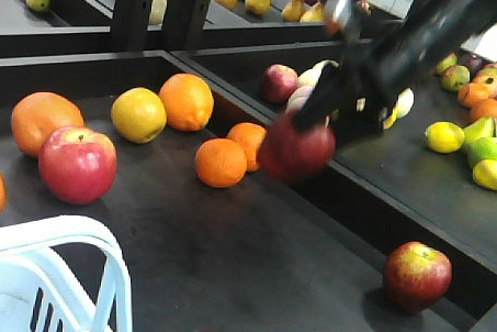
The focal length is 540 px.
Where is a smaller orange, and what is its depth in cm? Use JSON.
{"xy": [219, 158], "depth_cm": 76.1}
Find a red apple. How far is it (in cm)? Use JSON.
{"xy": [76, 156], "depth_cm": 63.3}
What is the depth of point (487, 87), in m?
1.41
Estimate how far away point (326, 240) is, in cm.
76.9
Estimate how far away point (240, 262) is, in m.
0.68
